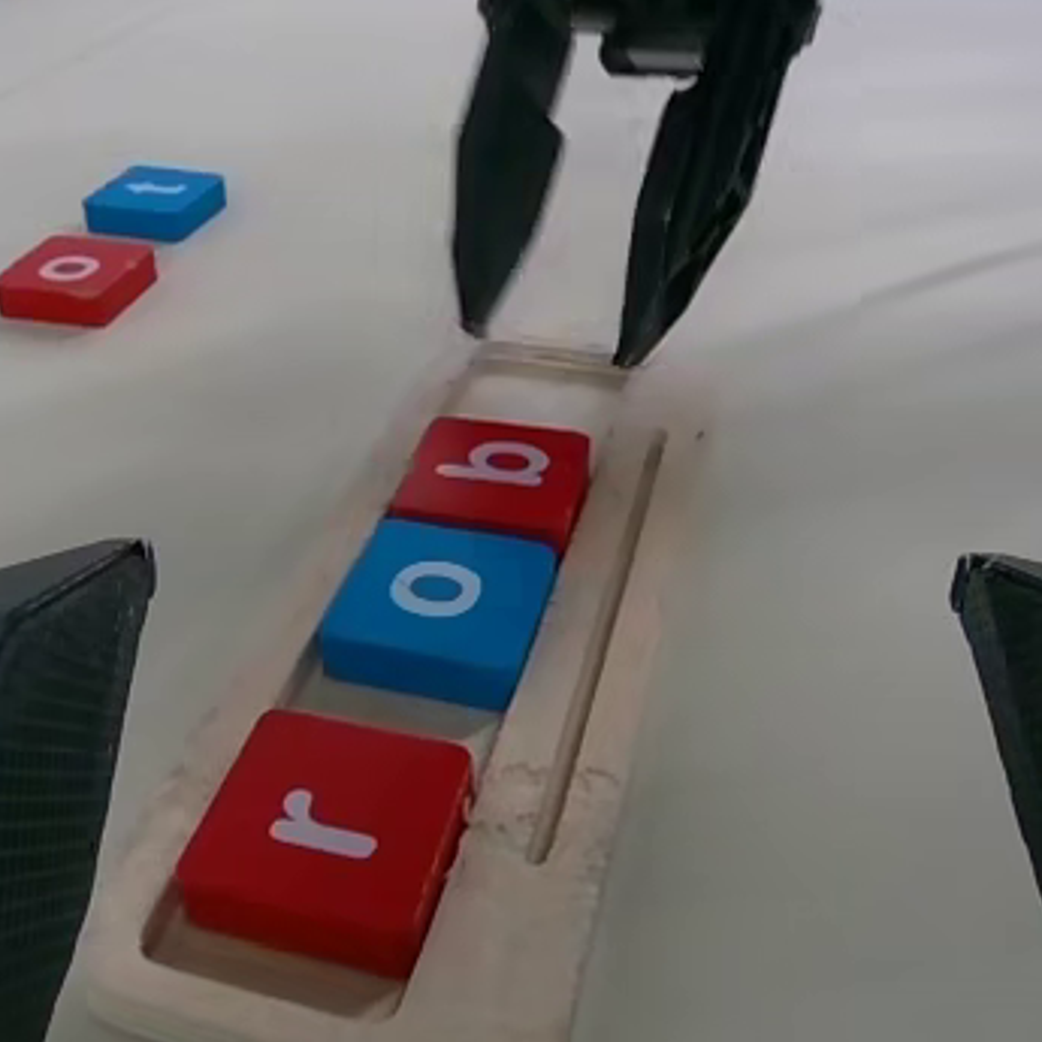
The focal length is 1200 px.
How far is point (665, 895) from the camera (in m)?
0.17
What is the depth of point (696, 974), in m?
0.16
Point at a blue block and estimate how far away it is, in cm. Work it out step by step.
Pixel: (436, 608)
Edges: (340, 591), (535, 631)
Apparent size = sqrt((535 - 340)^2 + (631 - 591)^2) = 199 px
Real size ≈ 3.4 cm
Depth = focal length * real size / apparent size = 1200 * 3.4 / 199 = 20.5 cm
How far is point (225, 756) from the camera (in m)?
0.18
